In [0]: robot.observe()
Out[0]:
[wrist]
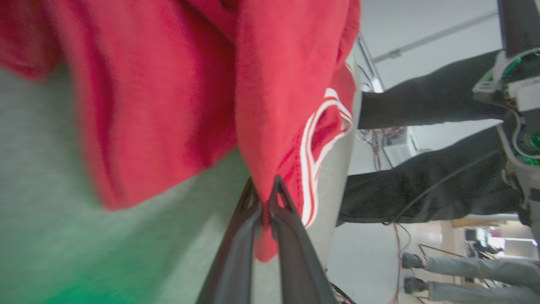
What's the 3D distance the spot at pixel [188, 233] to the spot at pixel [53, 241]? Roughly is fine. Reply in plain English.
The straight-line distance between the spot at pixel [188, 233] and the spot at pixel [53, 241] is 5 cm.

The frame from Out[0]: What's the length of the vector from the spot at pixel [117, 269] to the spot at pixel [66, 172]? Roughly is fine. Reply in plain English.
Going straight from the spot at pixel [117, 269] to the spot at pixel [66, 172] covers 4 cm.

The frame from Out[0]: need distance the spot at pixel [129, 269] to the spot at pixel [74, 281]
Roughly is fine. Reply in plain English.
From the spot at pixel [129, 269] to the spot at pixel [74, 281] it is 2 cm.

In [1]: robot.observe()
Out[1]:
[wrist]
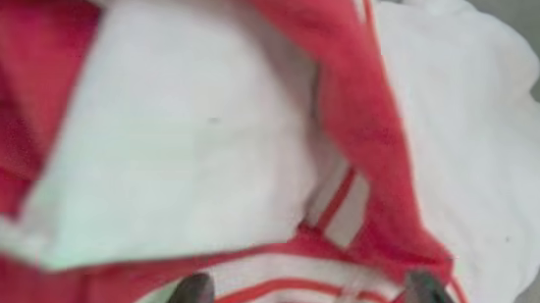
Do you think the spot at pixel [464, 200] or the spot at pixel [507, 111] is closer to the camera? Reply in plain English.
Between the spot at pixel [507, 111] and the spot at pixel [464, 200], the nearer to the camera turns out to be the spot at pixel [464, 200].

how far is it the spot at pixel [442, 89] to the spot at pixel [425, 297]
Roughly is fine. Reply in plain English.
From the spot at pixel [442, 89] to the spot at pixel [425, 297] it is 13 cm.

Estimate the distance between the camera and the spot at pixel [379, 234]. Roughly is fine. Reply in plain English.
The camera sees the spot at pixel [379, 234] at a depth of 14 cm.

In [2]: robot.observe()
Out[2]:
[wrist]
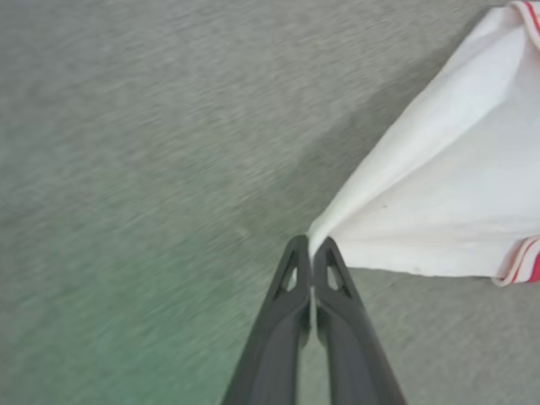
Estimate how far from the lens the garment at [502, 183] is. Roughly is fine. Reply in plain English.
The distance between the lens and the garment at [502, 183] is 14 cm.

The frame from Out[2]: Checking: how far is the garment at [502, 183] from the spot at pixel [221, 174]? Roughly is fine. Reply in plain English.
In the real scene, the garment at [502, 183] and the spot at pixel [221, 174] are separated by 12 cm, point to point.

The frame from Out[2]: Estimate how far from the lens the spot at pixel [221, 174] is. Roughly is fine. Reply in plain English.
The distance from the camera to the spot at pixel [221, 174] is 14 cm.

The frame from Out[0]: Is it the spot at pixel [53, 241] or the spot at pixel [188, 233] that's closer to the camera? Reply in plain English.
Of the spot at pixel [53, 241] and the spot at pixel [188, 233], nearest the camera position is the spot at pixel [53, 241].

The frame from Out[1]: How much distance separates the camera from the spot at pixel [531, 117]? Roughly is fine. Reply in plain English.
Relative to the camera, the spot at pixel [531, 117] sits at a depth of 23 cm.

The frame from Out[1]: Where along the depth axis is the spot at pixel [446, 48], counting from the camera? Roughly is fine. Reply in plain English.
Along the camera's viewing axis, the spot at pixel [446, 48] is 21 cm out.

